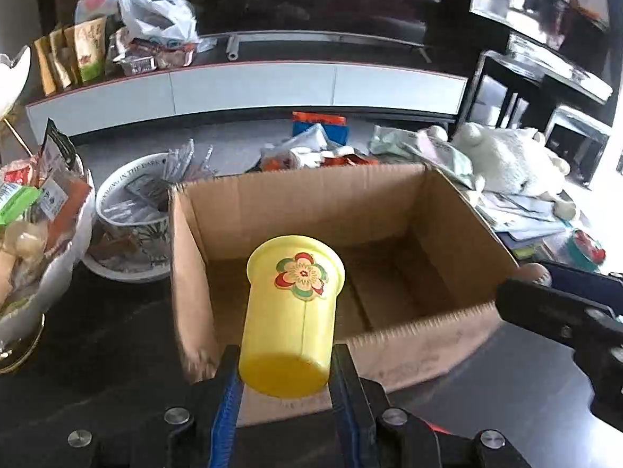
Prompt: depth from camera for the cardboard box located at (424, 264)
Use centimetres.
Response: The distance from the camera to the cardboard box located at (424, 264) is 30.5 centimetres.

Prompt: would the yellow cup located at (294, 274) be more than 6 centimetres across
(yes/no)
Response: No

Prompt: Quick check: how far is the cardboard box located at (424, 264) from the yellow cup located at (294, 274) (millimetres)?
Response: Taking depth into account, the cardboard box located at (424, 264) and the yellow cup located at (294, 274) are 228 millimetres apart.

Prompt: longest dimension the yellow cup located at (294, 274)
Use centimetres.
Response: The longest side of the yellow cup located at (294, 274) is approximately 6.3 centimetres.

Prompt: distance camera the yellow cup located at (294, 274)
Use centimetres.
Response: The range from the camera to the yellow cup located at (294, 274) is 12.0 centimetres.

